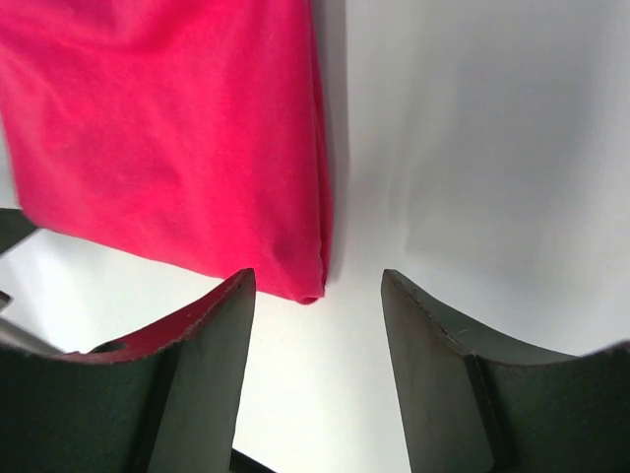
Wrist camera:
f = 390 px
From the viewpoint of this photo, the surface at x=391, y=112 is 15.7cm away.
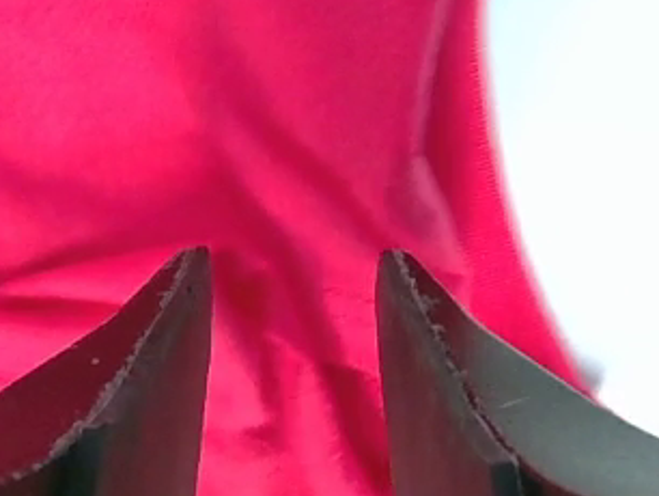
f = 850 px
From the viewpoint of this photo, the surface at x=57, y=11 is 18.2cm away.
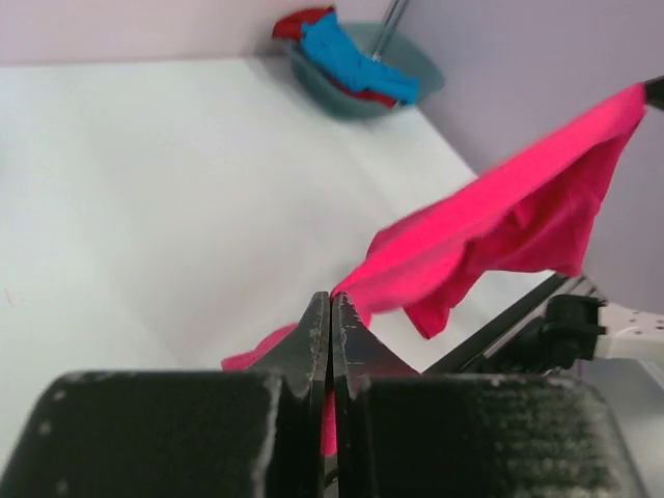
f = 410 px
From the viewpoint of this photo, the surface at x=387, y=326 is 59.9cm away.
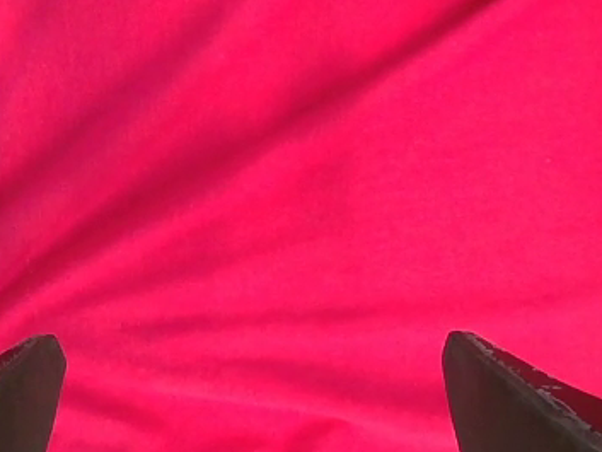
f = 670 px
From the viewpoint of this photo, the surface at x=113, y=316 is 23.3cm away.
